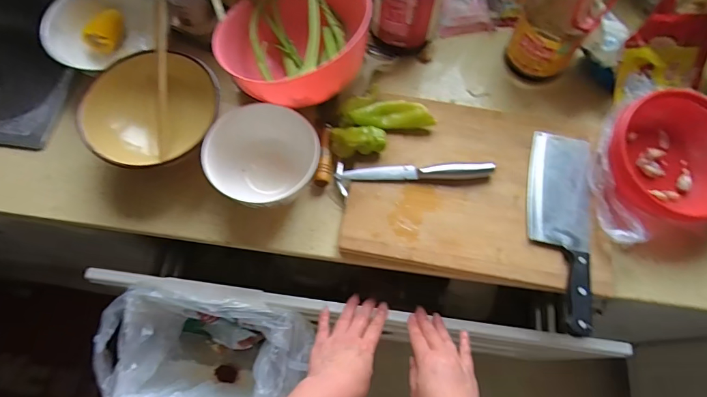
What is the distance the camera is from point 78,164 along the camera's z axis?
573mm

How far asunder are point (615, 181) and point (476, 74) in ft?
0.834

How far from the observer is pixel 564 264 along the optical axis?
0.520 m

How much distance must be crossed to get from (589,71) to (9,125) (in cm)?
88.6

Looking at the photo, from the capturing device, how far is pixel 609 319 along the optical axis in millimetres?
1069

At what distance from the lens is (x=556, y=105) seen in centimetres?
62.0

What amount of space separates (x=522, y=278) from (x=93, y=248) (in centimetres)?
123.5

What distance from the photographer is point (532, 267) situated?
52.9cm

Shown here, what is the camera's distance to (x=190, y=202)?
1.838ft

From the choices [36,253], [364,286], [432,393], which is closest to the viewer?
[432,393]

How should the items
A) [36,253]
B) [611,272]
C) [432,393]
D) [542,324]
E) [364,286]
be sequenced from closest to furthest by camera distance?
[432,393] < [611,272] < [542,324] < [364,286] < [36,253]

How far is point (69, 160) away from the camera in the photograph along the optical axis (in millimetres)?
575

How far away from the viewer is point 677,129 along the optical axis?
1.837 feet

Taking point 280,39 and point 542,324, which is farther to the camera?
point 542,324

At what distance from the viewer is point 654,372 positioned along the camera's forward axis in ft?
3.166

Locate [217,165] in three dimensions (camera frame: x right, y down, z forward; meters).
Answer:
(-0.175, -0.043, 0.531)

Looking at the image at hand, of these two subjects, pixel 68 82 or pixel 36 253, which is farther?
pixel 36 253

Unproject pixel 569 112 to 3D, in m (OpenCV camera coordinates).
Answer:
(0.320, -0.128, 0.611)

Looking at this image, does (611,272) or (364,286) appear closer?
(611,272)

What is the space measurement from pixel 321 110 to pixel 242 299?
302 millimetres

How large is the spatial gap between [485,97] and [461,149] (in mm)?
104

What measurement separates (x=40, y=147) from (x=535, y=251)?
0.702 metres

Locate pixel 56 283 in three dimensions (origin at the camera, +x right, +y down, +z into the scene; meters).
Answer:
(-0.883, 0.253, 1.229)
